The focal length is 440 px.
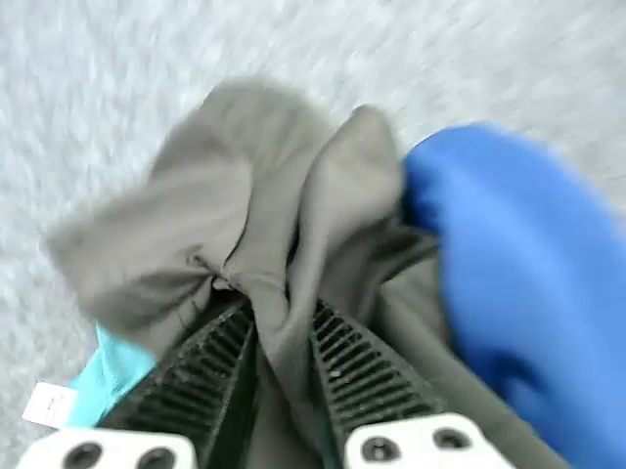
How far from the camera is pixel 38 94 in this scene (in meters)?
0.241

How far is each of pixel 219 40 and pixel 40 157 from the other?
0.115 metres

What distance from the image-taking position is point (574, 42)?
0.824 ft

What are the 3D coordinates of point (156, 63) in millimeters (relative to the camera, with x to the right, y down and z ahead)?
(-79, -91, 246)

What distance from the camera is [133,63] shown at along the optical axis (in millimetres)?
246

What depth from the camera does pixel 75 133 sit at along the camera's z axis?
9.37 inches

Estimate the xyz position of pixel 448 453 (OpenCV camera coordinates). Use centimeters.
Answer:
(2.3, 3.5, 6.9)

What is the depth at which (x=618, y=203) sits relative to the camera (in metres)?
0.235

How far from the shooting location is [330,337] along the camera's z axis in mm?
107

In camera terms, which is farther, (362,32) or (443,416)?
(362,32)

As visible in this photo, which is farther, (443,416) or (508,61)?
(508,61)

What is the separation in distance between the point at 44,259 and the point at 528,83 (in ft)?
0.889

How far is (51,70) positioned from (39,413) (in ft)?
0.582

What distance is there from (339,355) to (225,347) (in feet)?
0.090

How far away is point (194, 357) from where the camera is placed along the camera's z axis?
0.098m

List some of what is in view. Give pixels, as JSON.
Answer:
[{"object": "grey shirt", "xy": [245, 195]}, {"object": "blue shirt", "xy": [518, 265]}]

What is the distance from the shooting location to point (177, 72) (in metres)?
0.245
